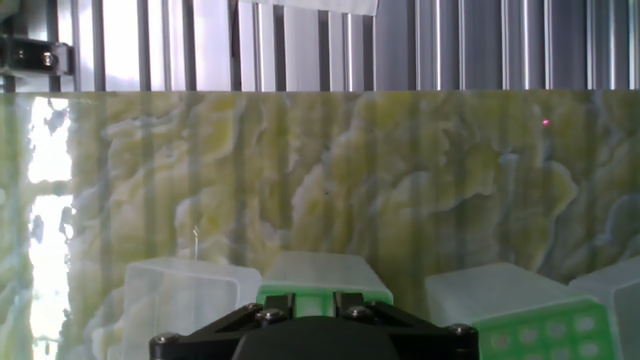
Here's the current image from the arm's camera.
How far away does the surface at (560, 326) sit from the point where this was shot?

27.8 cm

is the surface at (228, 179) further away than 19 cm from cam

Yes

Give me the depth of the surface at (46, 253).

40.1 cm

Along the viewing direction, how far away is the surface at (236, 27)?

40.2 cm

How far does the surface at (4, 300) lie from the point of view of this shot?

40.1 cm

